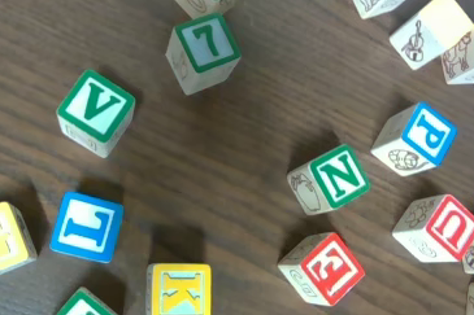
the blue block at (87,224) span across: 3.0 cm
